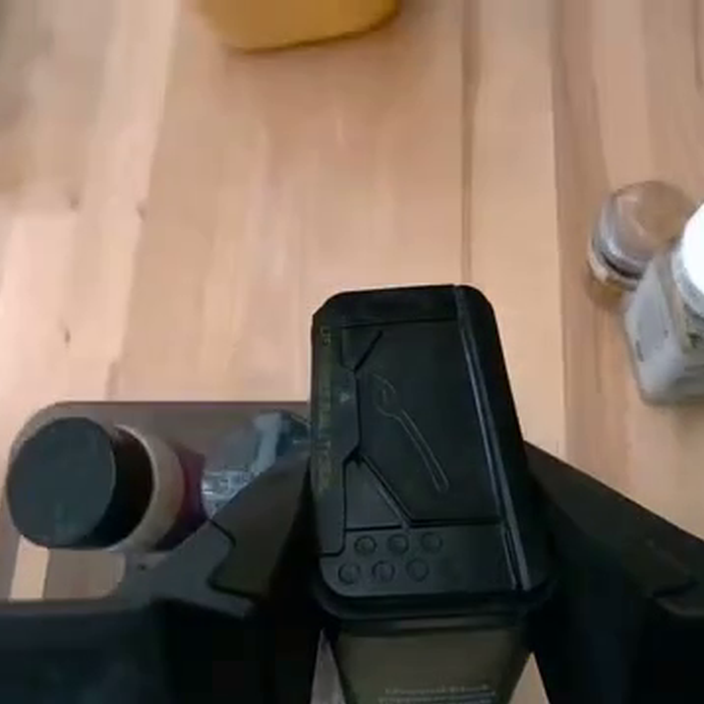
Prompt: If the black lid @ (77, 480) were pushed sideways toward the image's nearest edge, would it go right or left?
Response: left

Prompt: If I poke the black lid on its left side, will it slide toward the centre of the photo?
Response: yes

